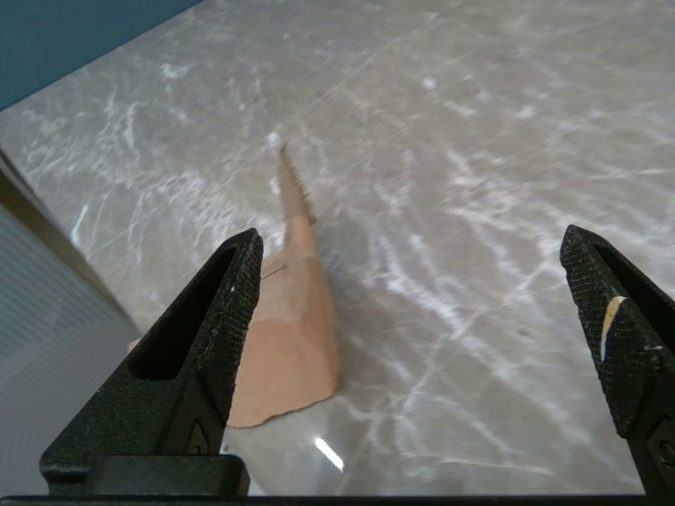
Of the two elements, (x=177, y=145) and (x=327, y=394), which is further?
(x=177, y=145)

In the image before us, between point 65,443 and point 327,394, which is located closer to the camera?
point 65,443

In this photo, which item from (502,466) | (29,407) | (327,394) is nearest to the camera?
(502,466)

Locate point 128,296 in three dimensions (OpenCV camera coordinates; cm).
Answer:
(-10.0, 2.1, 22.8)

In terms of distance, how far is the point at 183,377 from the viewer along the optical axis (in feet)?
0.251

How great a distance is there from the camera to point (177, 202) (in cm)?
26.7

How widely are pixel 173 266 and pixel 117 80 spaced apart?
260 millimetres

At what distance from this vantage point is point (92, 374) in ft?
3.175

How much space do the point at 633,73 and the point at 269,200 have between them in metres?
0.210

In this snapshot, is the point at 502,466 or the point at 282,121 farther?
the point at 282,121

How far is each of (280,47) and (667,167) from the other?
0.968ft

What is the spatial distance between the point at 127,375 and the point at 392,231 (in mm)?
146

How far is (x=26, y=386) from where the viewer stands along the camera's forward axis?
0.942m

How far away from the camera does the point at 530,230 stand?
186 millimetres

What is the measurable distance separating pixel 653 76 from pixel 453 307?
0.179 metres

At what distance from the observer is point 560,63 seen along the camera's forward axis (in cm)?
25.8

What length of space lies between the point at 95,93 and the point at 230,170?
0.685 feet

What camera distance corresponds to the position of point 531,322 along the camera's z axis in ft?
0.521

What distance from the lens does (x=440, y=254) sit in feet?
0.625

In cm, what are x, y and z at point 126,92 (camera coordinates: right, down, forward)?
(-17.2, -13.2, 38.8)

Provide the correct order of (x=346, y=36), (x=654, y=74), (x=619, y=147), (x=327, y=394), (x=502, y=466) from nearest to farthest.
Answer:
(x=502, y=466) < (x=327, y=394) < (x=619, y=147) < (x=654, y=74) < (x=346, y=36)

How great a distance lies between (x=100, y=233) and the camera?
0.267 m

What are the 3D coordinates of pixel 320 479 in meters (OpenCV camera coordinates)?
(-0.005, 0.072, 0.145)
